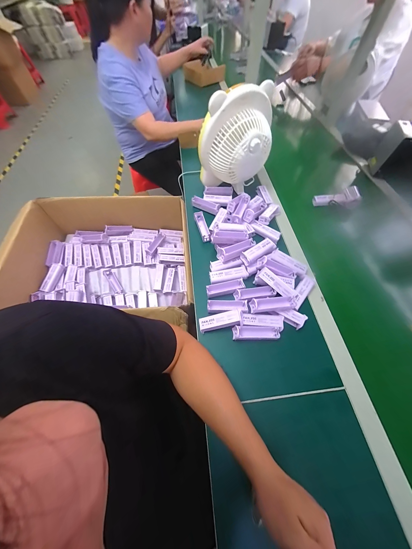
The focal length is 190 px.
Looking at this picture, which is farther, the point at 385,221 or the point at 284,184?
the point at 284,184

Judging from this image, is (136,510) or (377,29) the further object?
(377,29)

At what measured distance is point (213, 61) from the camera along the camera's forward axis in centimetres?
153.9

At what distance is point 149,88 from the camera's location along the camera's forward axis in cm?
94.2

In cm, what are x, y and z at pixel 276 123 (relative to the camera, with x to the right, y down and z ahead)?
(47.9, -102.8, 131.4)

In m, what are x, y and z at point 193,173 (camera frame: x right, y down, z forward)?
(-0.050, -0.403, 0.769)

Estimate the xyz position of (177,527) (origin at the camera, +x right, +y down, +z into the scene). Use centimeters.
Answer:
(-5.3, 46.7, 35.7)

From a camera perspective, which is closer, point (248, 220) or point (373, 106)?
point (248, 220)

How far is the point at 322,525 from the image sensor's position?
22.1 centimetres

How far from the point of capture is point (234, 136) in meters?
0.548

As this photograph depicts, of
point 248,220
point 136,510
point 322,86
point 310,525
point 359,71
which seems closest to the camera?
point 310,525

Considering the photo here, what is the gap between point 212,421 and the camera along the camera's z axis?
1.111 ft

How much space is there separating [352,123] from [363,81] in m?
0.173

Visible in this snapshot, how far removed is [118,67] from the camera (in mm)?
830

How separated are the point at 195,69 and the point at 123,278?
1.487m

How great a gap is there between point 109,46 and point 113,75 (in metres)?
0.124

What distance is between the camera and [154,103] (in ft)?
3.232

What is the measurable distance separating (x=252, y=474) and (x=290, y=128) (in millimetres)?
1734

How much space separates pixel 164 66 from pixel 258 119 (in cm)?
109.1

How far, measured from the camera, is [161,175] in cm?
122.7

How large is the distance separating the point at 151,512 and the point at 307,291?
55.2 cm

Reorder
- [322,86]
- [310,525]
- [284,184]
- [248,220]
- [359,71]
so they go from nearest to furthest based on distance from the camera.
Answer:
[310,525]
[248,220]
[359,71]
[322,86]
[284,184]

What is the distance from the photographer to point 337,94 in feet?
3.140
